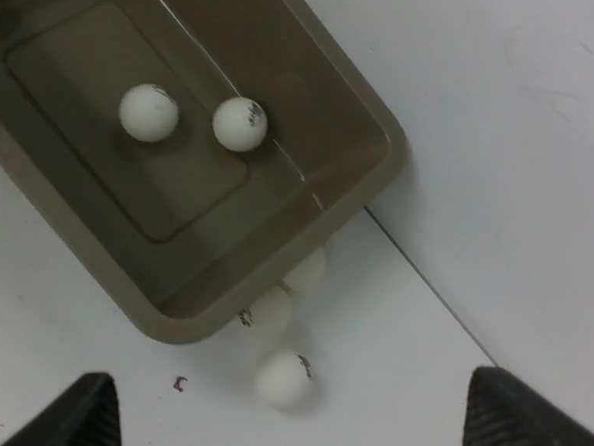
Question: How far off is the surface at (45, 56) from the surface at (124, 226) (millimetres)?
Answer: 134

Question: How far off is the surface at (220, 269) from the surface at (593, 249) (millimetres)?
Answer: 239

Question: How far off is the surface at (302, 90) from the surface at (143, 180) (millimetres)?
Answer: 128

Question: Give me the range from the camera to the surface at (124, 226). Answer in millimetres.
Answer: 476

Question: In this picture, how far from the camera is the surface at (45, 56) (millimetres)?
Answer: 492

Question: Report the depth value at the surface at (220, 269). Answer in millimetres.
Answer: 470

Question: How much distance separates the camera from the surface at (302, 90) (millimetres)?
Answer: 497

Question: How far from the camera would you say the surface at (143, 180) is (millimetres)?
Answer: 492

